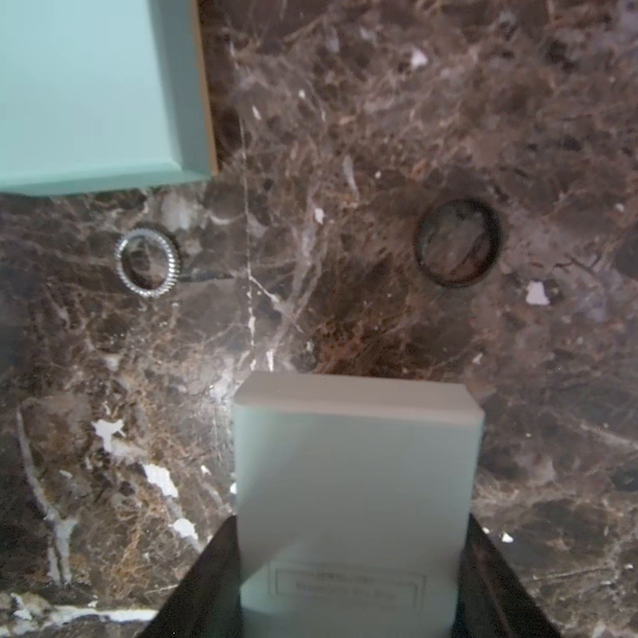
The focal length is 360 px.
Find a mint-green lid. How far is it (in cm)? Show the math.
Position in the image: (355, 452)
Edges: (235, 505), (470, 505)
Apparent size = 470 - 235 = 235 px
Physical size ≈ 5.0 cm
Distance from the camera = focal length × physical size / apparent size = 360 × 5.0 / 235 = 7.7 cm
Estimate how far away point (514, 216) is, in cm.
10.1
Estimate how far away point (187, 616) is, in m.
0.064
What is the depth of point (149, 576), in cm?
14.0
